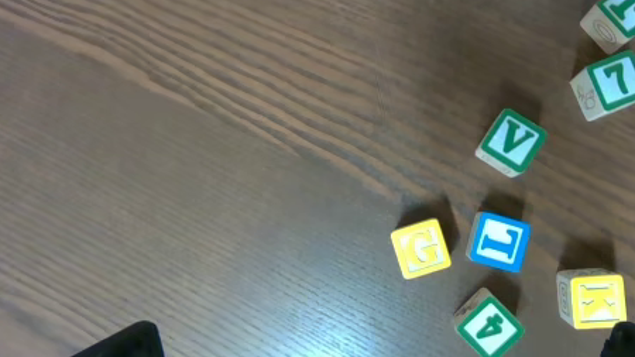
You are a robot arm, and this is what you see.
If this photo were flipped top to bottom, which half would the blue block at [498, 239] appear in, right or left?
right
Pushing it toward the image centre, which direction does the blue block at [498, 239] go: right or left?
left
